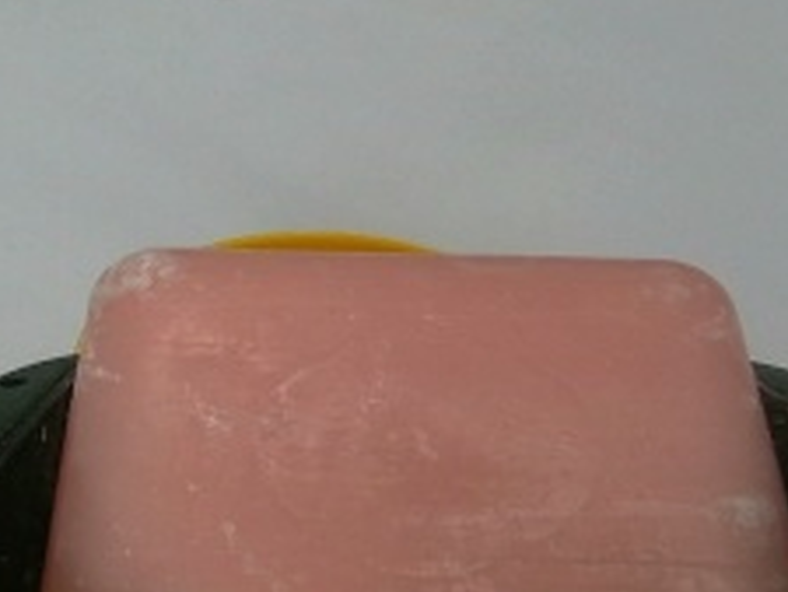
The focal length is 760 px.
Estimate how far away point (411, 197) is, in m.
0.20
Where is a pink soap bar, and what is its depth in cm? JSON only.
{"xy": [425, 523], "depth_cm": 7.3}
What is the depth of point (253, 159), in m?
0.21
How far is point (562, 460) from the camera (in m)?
0.08
